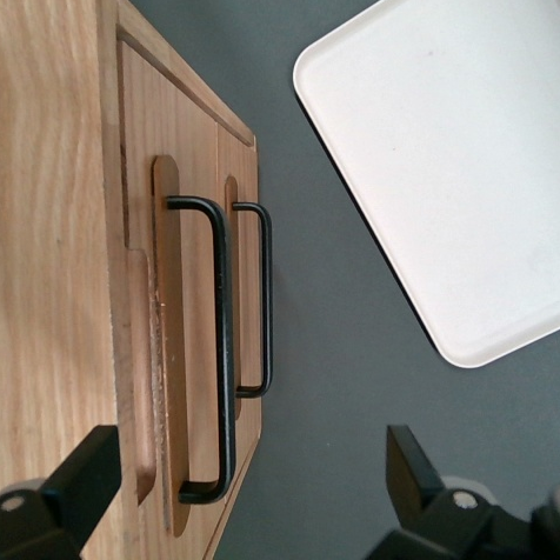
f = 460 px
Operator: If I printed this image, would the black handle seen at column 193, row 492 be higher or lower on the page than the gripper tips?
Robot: In the image, the black handle seen at column 193, row 492 appears lower than the gripper tips.
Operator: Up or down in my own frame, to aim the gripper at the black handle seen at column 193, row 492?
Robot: Go down.
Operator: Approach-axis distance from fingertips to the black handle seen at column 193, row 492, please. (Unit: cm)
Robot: Estimated 8.5 centimeters.
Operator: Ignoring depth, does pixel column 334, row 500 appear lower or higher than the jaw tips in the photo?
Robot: Pixel column 334, row 500 is lower in the photo.
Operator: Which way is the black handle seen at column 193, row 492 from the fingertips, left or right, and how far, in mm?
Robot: Approximately 37 millimeters left.
